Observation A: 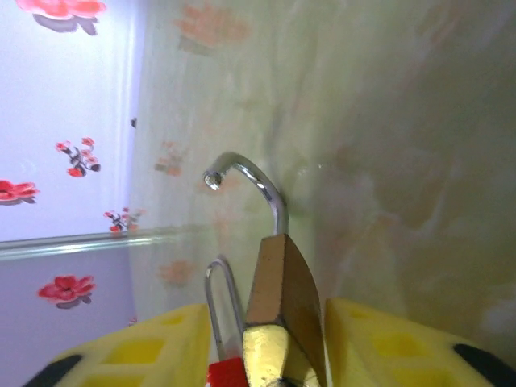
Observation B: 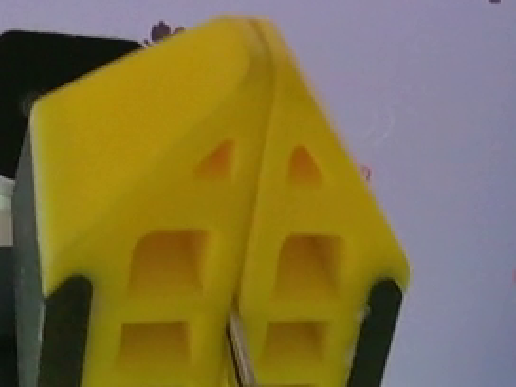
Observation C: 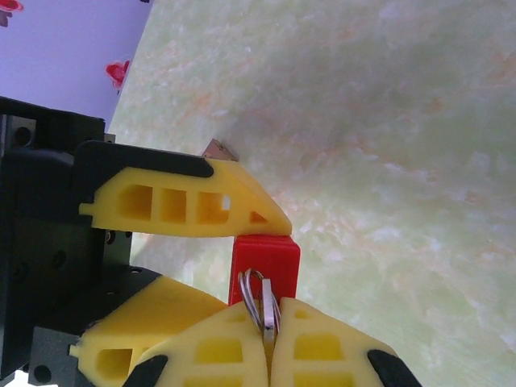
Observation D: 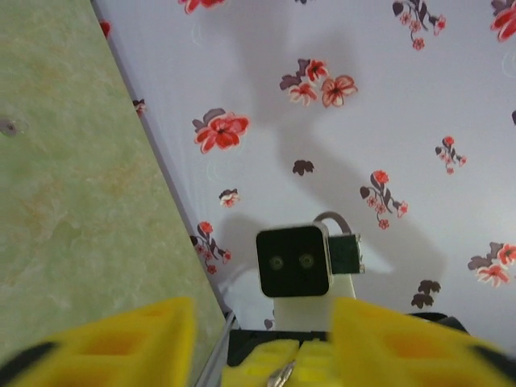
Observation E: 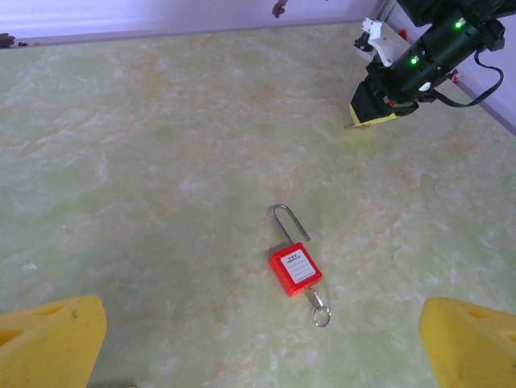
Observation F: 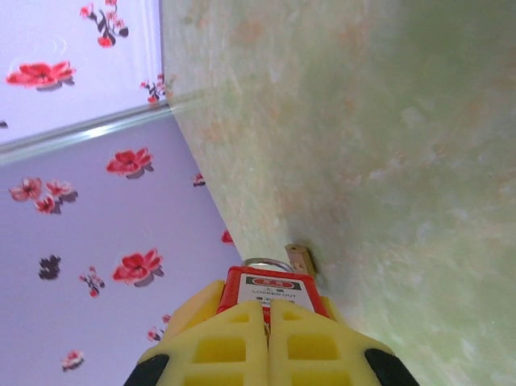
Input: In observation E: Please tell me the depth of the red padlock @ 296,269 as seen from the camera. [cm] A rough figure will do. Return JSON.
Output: {"answer_cm": 33}
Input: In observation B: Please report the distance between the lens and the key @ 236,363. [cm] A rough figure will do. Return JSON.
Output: {"answer_cm": 10}
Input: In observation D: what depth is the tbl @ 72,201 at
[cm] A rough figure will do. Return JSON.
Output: {"answer_cm": 39}
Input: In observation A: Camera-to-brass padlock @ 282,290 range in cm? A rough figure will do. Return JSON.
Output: {"answer_cm": 8}
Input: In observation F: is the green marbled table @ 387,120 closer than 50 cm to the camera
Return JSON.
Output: {"answer": true}
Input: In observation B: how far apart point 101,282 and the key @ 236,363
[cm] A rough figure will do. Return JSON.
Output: {"answer_cm": 2}
